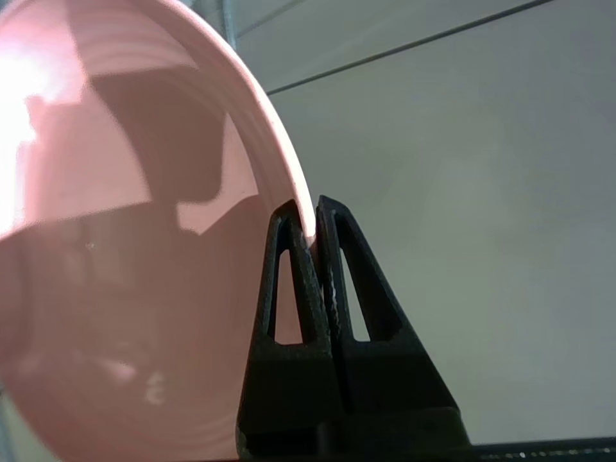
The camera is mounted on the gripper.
[request] Which sits in front relative to the camera, the surface at (539,82) or the surface at (495,242)? Answer in a sentence.
[reply] It's the surface at (539,82).
[request] What's the camera's distance to the surface at (195,247), in meters? Tell me briefly.
[reply] Around 0.170 metres.
[request] The surface at (117,237) closer than the surface at (604,422)? (Y/N)
[reply] Y
[request] What depth would a depth sensor at the camera report for the surface at (512,111), in meters? Tell me briefly.
[reply] 0.262 metres from the camera.
[request] Looking at this photo, what's the depth of the surface at (563,185), in meters? Tell me briefly.
[reply] Roughly 0.251 metres.
[request] Based on this photo, what's the distance between the surface at (117,237) and the surface at (563,185), in meters? Tell me briefly.
[reply] Roughly 0.244 metres.
